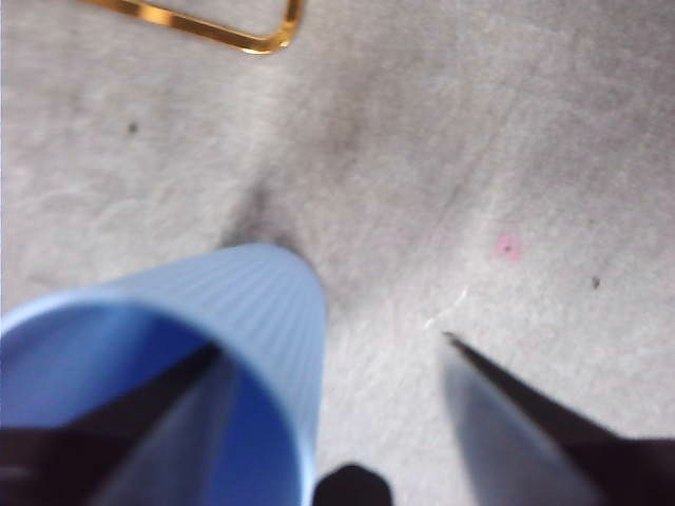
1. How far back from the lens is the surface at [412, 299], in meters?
~0.201 meters
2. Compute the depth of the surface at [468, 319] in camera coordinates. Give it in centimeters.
~20.0 centimeters
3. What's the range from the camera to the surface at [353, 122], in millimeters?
~186 millimeters
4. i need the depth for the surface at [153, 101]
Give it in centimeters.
~19.1 centimeters
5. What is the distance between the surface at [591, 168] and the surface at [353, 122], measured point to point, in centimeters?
~9.2 centimeters
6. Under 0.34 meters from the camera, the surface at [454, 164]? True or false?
true
